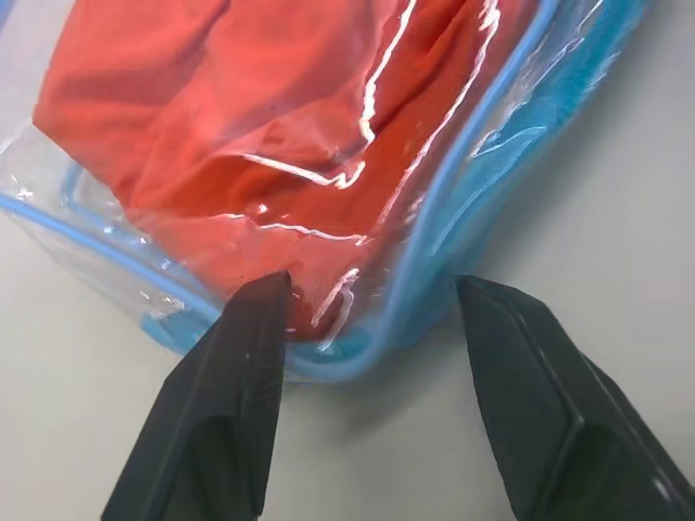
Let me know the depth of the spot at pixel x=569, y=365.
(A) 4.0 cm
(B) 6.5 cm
B

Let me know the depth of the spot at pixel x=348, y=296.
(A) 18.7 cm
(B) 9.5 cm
B

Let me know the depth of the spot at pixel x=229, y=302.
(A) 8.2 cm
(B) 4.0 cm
A

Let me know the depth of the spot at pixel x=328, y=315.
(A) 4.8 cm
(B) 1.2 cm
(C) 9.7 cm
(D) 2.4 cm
C

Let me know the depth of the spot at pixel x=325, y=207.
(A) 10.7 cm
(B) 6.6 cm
A

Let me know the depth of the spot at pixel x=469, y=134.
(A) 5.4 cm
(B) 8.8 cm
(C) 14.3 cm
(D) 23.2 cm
B

